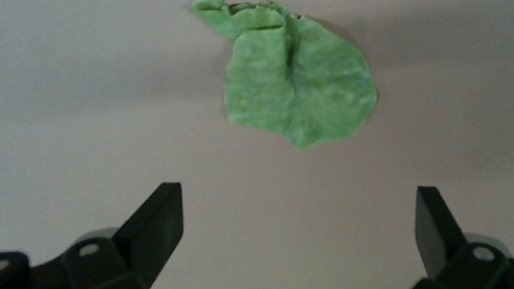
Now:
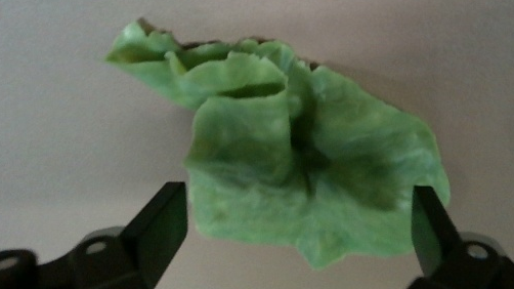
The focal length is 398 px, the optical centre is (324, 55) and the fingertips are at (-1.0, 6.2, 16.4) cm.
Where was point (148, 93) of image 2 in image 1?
[208, 31]
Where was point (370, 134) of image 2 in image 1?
[329, 56]
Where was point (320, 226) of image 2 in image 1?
[301, 118]
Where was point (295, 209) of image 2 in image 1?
[286, 103]
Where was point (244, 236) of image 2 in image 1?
[256, 122]
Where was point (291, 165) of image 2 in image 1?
[285, 74]
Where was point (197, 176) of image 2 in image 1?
[230, 86]
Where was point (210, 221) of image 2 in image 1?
[237, 112]
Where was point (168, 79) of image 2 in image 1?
[222, 21]
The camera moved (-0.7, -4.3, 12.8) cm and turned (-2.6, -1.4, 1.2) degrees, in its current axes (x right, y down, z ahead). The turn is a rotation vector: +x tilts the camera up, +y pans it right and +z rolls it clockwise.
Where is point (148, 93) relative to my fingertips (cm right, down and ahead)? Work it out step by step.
In image 1: (208, 31)
Lens distortion: small
Without the rotation = (208, 31) rotated by (2.6, 1.4, -1.2) degrees = (217, 15)
Disparity in y = 15 - 93 = -78 px
Pixels from centre = 15 - 55 = -40 px
Depth = (focal length * move down - pixels from centre * move ahead) / disparity = (398 * (-4.3) - (-40) * 12.8) / (-78) = (-1711.4 - (-512)) / (-78) = -1199.4 / (-78) = 15.4 cm
Right of the camera = (x - centre x) * depth / focal length = (148 - 324) * 15.4 / 398 = -6.8 cm
Down from the camera = (y - centre y) * depth / focal length = (93 - 55) * 15.4 / 398 = 1.5 cm
From the fingertips = (right, down, depth) - fingertips = (-6.8, 1.5, 15.4) - (-1.0, 6.2, 16.4) = (-5.8, -4.7, -1.0) cm
Would the fingertips close on that exact spot? no
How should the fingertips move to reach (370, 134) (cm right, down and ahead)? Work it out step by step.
In image 1: (329, 56)
Lens distortion: small
Without the rotation = (329, 56) rotated by (2.6, 1.4, -1.2) degrees = (339, 38)
Disparity in y = 38 - 134 = -96 px
Pixels from centre = 38 - 55 = -17 px
Depth = (focal length * move down - pixels from centre * move ahead) / disparity = (398 * (-4.3) - (-17) * 12.8) / (-96) = (-1711.4 - (-217.6)) / (-96) = -1493.8 / (-96) = 15.6 cm
Right of the camera = (x - centre x) * depth / focal length = (370 - 324) * 15.6 / 398 = 1.8 cm
Down from the camera = (y - centre y) * depth / focal length = (134 - 55) * 15.6 / 398 = 3.1 cm
From the fingertips = (right, down, depth) - fingertips = (1.8, 3.1, 15.6) - (-1.0, 6.2, 16.4) = (2.8, -3.1, -0.8) cm
Would the fingertips close on that exact spot? no
